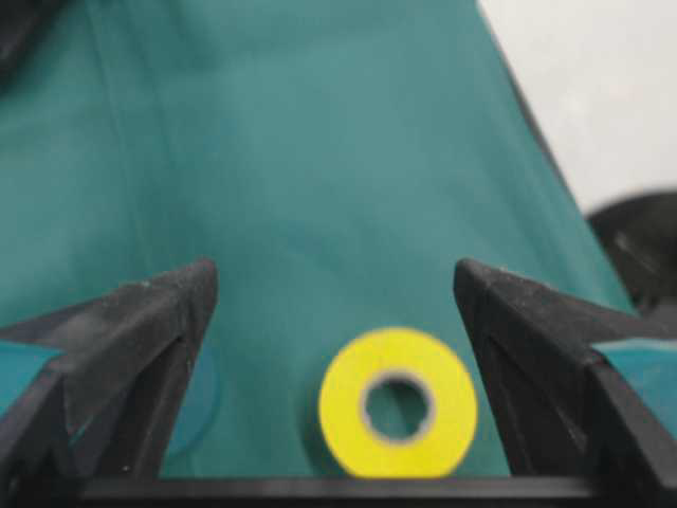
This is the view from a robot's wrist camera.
Question: Say the depth of the point at 37,411. Report lengths in millimeters. Tell me briefly.
Answer: The range from the camera to the point at 37,411 is 89mm.

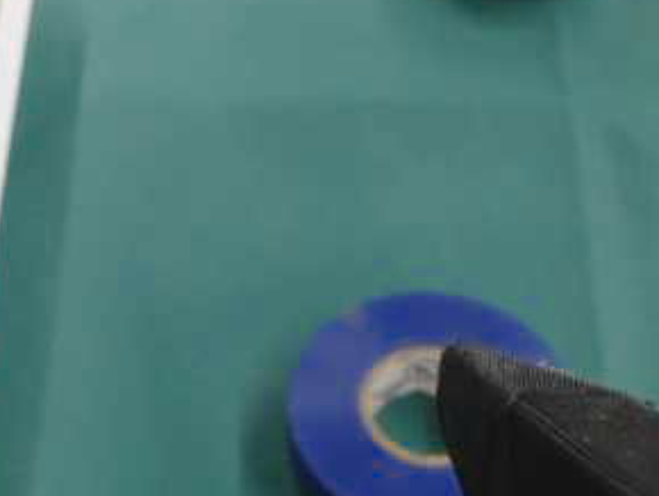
Question: Say the depth of the point at 117,101. Report lengths in millimeters. Tell me briefly.
Answer: The range from the camera to the point at 117,101 is 478mm.

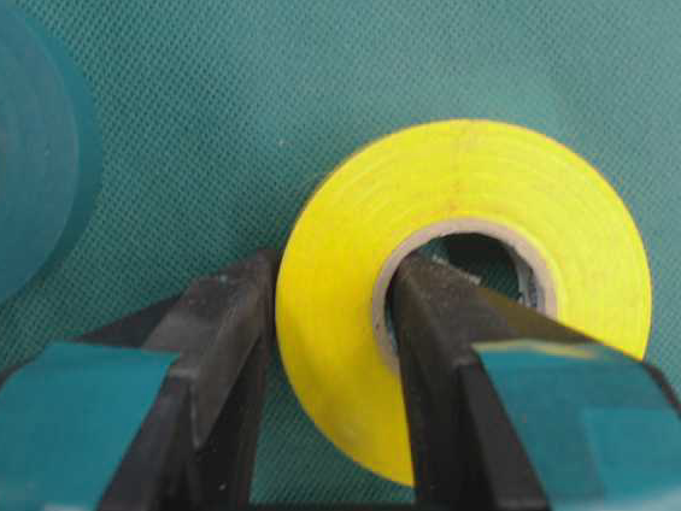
Question: Say the depth of the point at 534,262. Report lengths in millimeters. Tell me briefly.
Answer: The range from the camera to the point at 534,262 is 140mm.

